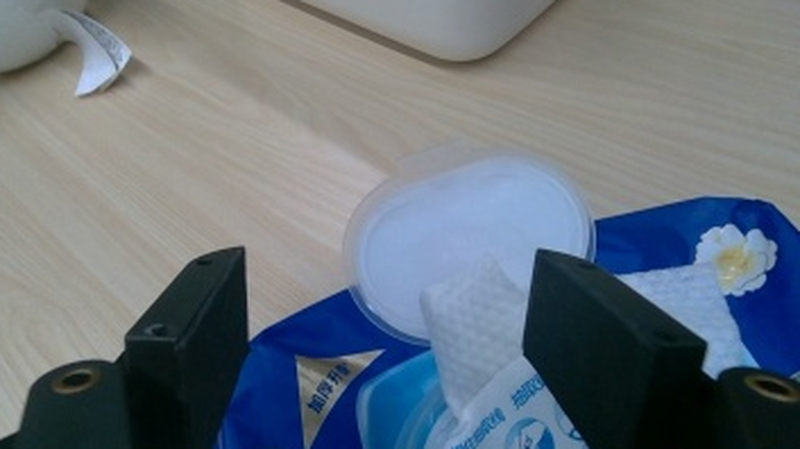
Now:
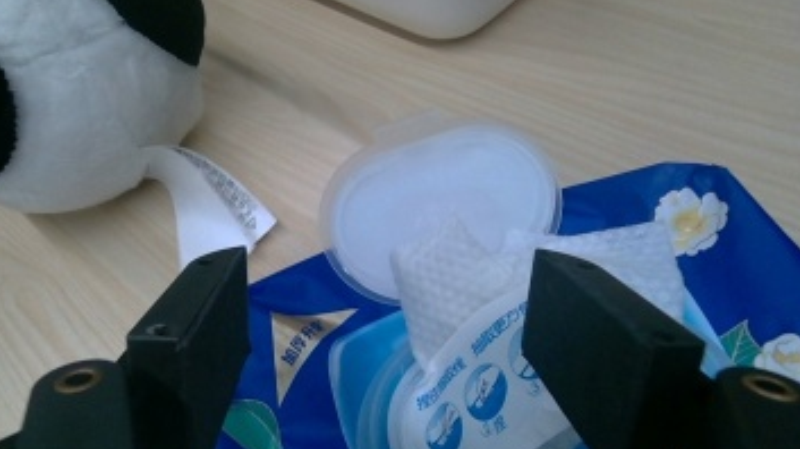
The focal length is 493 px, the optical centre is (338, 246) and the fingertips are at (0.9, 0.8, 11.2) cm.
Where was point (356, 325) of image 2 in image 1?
[384, 367]
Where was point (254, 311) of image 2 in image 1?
[279, 353]
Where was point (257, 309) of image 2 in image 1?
[281, 352]
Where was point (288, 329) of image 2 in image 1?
[314, 374]
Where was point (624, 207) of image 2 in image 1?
[664, 245]
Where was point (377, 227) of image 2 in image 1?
[403, 263]
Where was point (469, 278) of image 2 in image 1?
[506, 324]
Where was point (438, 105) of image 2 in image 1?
[461, 131]
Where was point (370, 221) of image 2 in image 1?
[397, 256]
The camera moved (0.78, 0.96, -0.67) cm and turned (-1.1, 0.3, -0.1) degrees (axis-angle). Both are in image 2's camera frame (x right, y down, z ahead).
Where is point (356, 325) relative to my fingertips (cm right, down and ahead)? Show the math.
Same point in image 1: (384, 367)
Lens distortion: small
Corrected for the turn = (384, 367) rotated by (1.1, -0.3, 0.1) degrees = (381, 357)
Disparity in y = 357 - 325 = 32 px
Pixels from centre = 357 - 246 = 111 px
Depth = (focal length · move down - pixels from centre · move ahead) / disparity = (493 · 0.96 - 111 · (-0.67)) / 32 = (473.28 - (-74.37)) / 32 = 547.65 / 32 = 17.1 cm
Right of the camera = (x - centre x) · depth / focal length = (356 - 338) · 17.1 / 493 = 0.6 cm
Down from the camera = (y - centre y) · depth / focal length = (325 - 246) · 17.1 / 493 = 2.7 cm
Offset = (right, down, depth) - fingertips = (0.6, 2.7, 17.1) - (0.9, 0.8, 11.2) = (-0.3, 1.9, 5.9) cm
Would closing now pinch that exact spot? no
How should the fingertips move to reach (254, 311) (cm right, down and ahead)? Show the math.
Same point in image 1: (279, 353)
Lens distortion: small
Corrected for the turn = (279, 353) rotated by (1.1, -0.3, 0.1) degrees = (276, 343)
Disparity in y = 343 - 311 = 32 px
Pixels from centre = 343 - 246 = 97 px
Depth = (focal length · move down - pixels from centre · move ahead) / disparity = (493 · 0.96 - 97 · (-0.67)) / 32 = (473.28 - (-64.99)) / 32 = 538.27 / 32 = 16.8 cm
Right of the camera = (x - centre x) · depth / focal length = (254 - 338) · 16.8 / 493 = -2.9 cm
Down from the camera = (y - centre y) · depth / focal length = (311 - 246) · 16.8 / 493 = 2.2 cm
Offset = (right, down, depth) - fingertips = (-2.9, 2.2, 16.8) - (0.9, 0.8, 11.2) = (-3.8, 1.4, 5.6) cm
Would closing now pinch that exact spot? no
